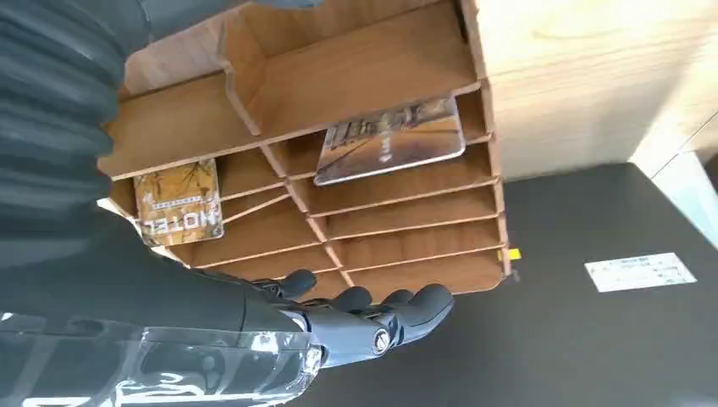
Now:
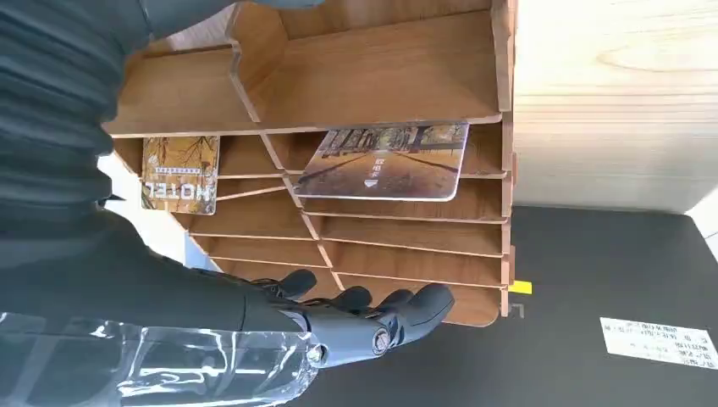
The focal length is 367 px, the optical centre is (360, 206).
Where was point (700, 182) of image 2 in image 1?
[635, 129]
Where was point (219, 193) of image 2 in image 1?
[225, 215]
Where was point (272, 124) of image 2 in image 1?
[271, 133]
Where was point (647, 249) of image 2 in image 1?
[607, 197]
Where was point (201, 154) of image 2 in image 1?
[199, 181]
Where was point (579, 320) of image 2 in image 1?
[568, 270]
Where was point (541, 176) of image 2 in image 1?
[503, 152]
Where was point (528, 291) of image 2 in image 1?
[518, 256]
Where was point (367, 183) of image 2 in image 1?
[382, 159]
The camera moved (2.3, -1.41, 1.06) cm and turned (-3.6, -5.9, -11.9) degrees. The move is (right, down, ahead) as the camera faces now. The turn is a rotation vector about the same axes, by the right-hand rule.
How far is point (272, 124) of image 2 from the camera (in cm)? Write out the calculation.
Match in image 1: (271, 133)
Lens distortion: small
Corrected for the turn = (271, 133) rotated by (3.6, 5.9, 11.9) degrees = (328, 97)
Parallax in x = 328 - 272 = 56 px
Pixels from centre = 328 - 360 = -32 px
Depth = (focal length * move right - pixels from centre * move ahead) / parallax = (367 * 2.3 - (-32) * 1.06) / 56 = (844.1 - (-33.92)) / 56 = 878.02 / 56 = 15.7 cm
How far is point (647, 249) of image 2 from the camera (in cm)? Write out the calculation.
Match in image 1: (607, 197)
Lens distortion: small
Corrected for the turn = (607, 197) rotated by (3.6, 5.9, 11.9) degrees = (664, 232)
Parallax in x = 664 - 647 = 17 px
Pixels from centre = 664 - 360 = 304 px
Depth = (focal length * move right - pixels from centre * move ahead) / parallax = (367 * 2.3 - 304 * 1.06) / 17 = (844.1 - 322.24) / 17 = 521.86 / 17 = 30.7 cm
